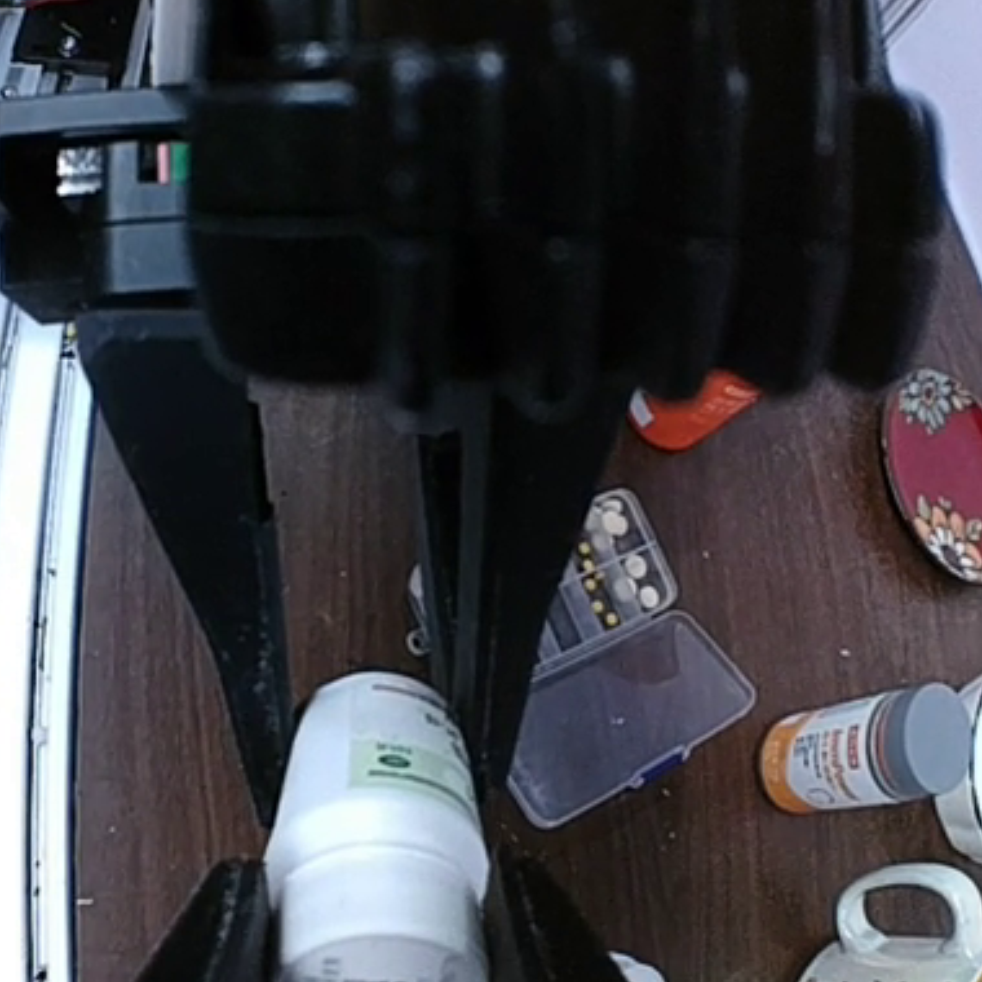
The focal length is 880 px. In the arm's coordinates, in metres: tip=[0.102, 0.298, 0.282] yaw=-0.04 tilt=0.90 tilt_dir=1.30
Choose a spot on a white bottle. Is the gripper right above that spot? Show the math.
White bottle: pixel (378, 859)
Spot straight below the gripper: (378, 896)
Error right in the image ≈ -0.001 m
Error up in the image ≈ 0.005 m
Image right, in the arm's axes = (cos(yaw), sin(yaw)) = (cos(-0.04), sin(-0.04)) = (0.999, -0.040)
Image up, in the arm's axes = (-sin(yaw), cos(yaw)) = (0.040, 0.999)
Move = error right × image right + error up × image up = -0.001 × (0.999, -0.040) + 0.005 × (0.040, 0.999) = (-0.001, 0.005) m
New position = tip + move = (0.102, 0.298) + (-0.001, 0.005) = (0.101, 0.303) m
Distance to move = √((-0.001)² + 0.005²) = 0.005 m
Lined up (within 0.02 m)? 0.005 < 0.02, so yes
